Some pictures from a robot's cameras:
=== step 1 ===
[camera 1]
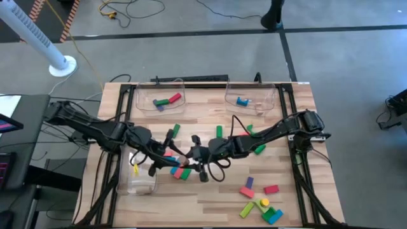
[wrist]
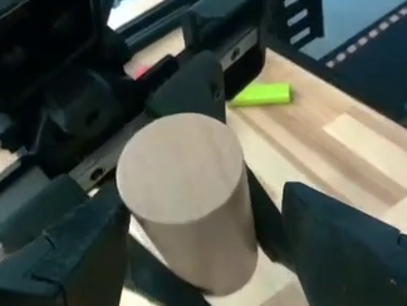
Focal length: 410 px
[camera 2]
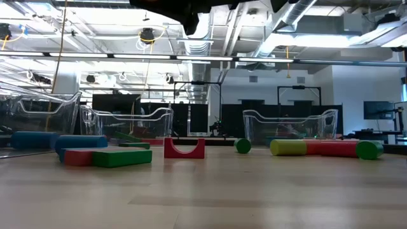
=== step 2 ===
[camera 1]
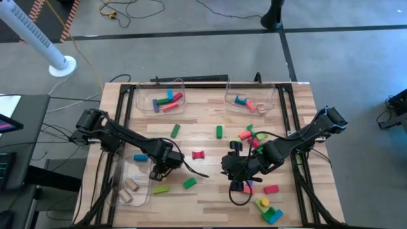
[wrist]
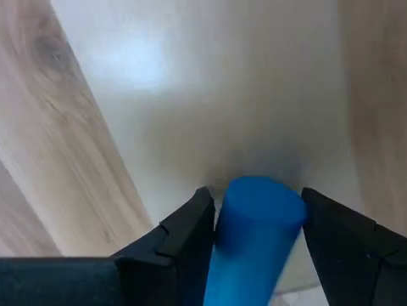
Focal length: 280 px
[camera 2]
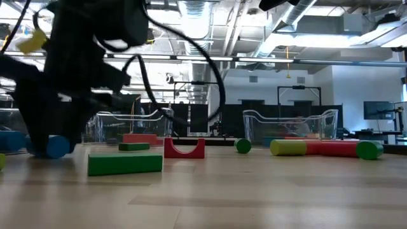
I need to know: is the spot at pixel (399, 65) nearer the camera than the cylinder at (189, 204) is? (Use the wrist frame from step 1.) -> No
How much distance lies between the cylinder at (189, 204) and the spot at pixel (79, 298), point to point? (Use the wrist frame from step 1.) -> 3 centimeters
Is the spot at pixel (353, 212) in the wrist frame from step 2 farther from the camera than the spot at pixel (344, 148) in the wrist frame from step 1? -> No
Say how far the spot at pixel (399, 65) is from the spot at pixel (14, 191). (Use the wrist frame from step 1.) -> 172 centimeters
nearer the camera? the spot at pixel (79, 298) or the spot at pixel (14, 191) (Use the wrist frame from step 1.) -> The spot at pixel (79, 298)
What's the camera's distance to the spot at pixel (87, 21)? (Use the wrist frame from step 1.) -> 13 centimeters
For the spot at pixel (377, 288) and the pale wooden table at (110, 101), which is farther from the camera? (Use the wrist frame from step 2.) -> The pale wooden table at (110, 101)
